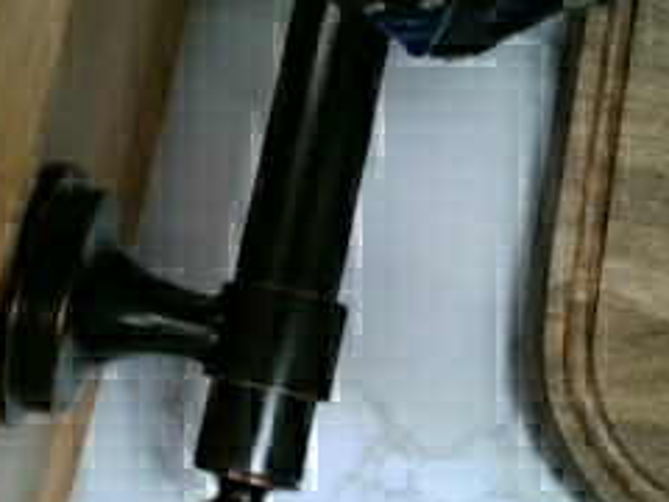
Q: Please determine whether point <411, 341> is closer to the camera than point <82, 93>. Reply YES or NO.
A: NO.
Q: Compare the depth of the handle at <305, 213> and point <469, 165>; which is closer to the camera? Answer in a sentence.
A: The handle at <305, 213> is closer.
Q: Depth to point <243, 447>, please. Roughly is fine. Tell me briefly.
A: Approximately 15 cm.
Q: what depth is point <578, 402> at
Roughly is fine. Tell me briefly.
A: Roughly 24 cm.
